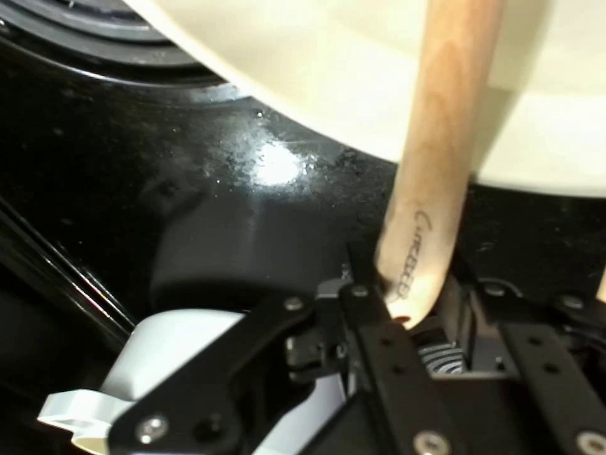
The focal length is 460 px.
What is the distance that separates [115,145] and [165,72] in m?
0.069

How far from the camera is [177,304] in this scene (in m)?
0.438

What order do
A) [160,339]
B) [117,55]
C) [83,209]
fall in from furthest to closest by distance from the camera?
[160,339] → [83,209] → [117,55]

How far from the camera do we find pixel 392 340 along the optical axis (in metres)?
0.098

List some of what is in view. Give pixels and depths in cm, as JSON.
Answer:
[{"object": "wooden spoon", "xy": [442, 120], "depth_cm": 12.3}, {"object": "pan", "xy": [317, 74], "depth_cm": 12.3}]

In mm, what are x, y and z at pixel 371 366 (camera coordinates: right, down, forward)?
(13, 27, 90)

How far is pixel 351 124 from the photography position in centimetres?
12.4

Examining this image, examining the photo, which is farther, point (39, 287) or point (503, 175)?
point (39, 287)

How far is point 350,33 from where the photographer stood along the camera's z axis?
13.0 cm

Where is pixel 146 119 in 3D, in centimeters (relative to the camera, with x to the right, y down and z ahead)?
(-7.8, -5.4, 23.5)

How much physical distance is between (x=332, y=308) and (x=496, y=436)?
0.057 metres

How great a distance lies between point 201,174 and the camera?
265 millimetres

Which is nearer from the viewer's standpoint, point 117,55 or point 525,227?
point 117,55

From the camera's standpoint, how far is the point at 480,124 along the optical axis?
13.1 centimetres

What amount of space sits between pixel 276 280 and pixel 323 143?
161 millimetres

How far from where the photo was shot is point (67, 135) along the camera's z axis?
0.839ft

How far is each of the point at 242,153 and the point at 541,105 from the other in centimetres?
15.1

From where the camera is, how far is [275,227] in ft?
0.980
